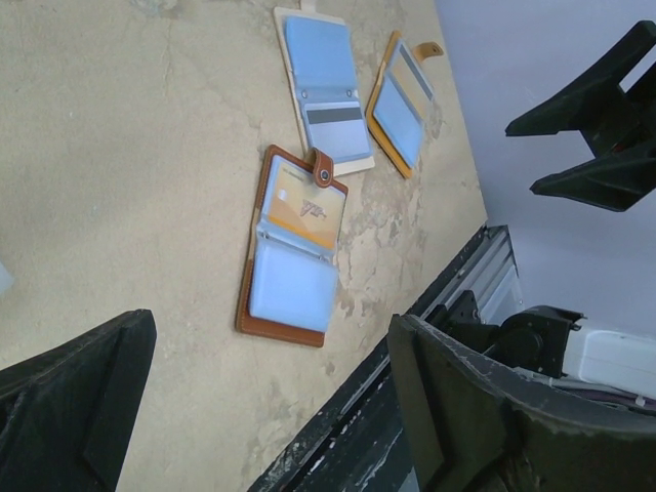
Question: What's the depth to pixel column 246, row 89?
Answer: 14.3 inches

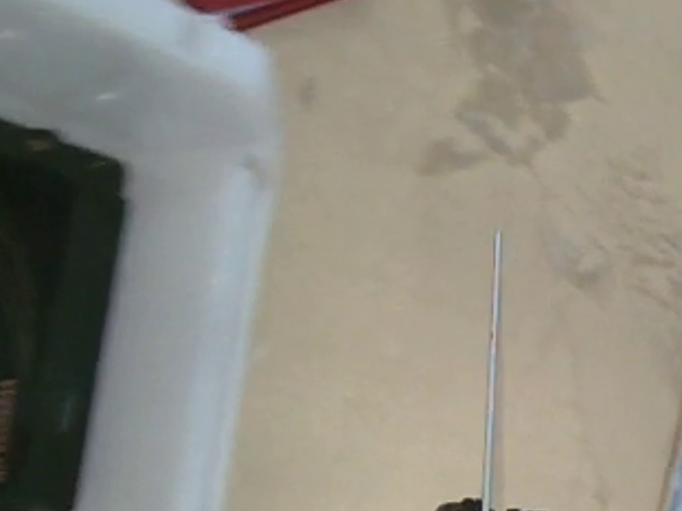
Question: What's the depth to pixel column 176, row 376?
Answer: 9.5 inches

